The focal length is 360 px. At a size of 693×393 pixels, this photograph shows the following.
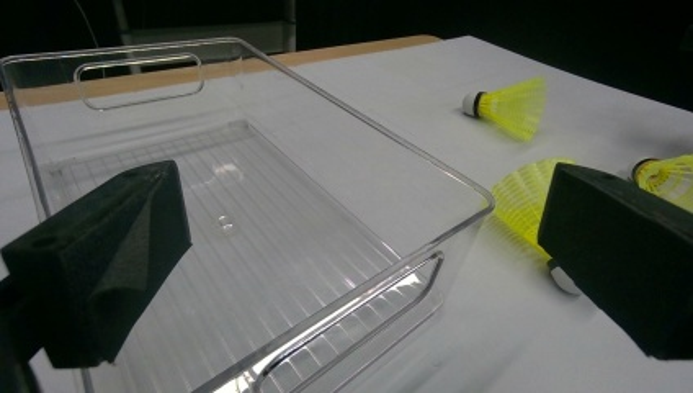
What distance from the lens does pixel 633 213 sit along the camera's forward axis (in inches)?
2.70

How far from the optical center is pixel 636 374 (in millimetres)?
297

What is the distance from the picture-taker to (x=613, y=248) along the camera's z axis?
7.3 cm

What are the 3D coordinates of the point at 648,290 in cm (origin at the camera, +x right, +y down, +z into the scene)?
(5.7, 1.8, 6.7)

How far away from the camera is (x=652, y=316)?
0.067 metres

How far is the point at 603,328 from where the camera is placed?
32.9 cm

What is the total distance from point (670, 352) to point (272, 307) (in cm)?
27.7

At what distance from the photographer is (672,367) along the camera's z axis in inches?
11.96

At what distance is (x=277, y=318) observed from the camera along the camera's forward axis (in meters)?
0.295

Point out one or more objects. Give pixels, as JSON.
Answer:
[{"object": "bin", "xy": [393, 140]}, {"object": "shuttlecocks", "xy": [510, 107]}]

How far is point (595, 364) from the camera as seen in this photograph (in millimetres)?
303

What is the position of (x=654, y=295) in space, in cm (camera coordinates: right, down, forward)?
(5.8, 1.8, 6.6)
